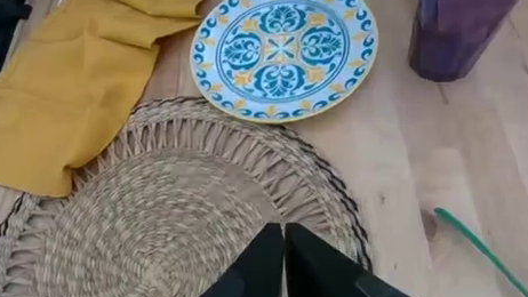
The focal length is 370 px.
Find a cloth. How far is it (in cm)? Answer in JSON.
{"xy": [49, 112], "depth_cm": 44.0}
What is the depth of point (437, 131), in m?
0.346
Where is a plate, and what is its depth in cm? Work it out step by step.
Position in the image: (285, 48)
Edge pixels: (191, 65), (378, 34)
Apparent size = sqrt((378 - 191)^2 + (65 - 34)^2) = 190 px
Actual size ≈ 20.7 cm
Distance from the camera = focal length * actual size / apparent size = 370 * 20.7 / 190 = 40.3 cm
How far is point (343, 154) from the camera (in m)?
0.355
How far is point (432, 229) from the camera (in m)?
0.311
